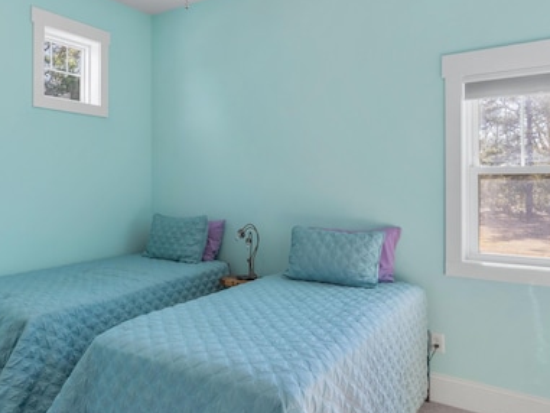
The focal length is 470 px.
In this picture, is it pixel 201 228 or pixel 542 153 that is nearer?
pixel 542 153

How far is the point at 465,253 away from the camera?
9.77ft

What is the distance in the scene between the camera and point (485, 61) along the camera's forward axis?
280cm

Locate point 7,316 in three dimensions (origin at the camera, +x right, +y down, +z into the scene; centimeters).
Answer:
(-132, 55, 216)

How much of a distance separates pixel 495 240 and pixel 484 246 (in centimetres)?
7

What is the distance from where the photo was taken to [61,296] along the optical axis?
2445 millimetres

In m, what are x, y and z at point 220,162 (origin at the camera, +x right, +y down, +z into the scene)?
(-0.47, -0.37, 3.81)

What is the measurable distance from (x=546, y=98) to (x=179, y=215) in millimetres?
2723

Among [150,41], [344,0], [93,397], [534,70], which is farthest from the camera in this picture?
[150,41]

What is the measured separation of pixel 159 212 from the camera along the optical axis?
4142mm

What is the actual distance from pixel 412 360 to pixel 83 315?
1763mm

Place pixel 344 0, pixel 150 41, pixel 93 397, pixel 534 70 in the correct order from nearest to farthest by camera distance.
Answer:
pixel 93 397 < pixel 534 70 < pixel 344 0 < pixel 150 41

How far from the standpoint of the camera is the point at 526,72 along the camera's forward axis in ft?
8.97

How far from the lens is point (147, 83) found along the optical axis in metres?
4.11

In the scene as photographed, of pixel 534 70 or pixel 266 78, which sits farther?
pixel 266 78

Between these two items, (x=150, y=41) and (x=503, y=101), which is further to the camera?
(x=150, y=41)

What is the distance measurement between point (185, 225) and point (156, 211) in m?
0.67

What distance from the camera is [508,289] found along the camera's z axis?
284 centimetres

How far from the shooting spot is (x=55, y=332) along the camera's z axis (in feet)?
7.17

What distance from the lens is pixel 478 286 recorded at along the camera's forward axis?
9.57 feet

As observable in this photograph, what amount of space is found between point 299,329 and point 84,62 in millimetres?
2857

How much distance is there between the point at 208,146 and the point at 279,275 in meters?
1.33

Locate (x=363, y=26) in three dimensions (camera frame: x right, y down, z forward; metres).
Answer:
(0.57, -1.20, 3.17)
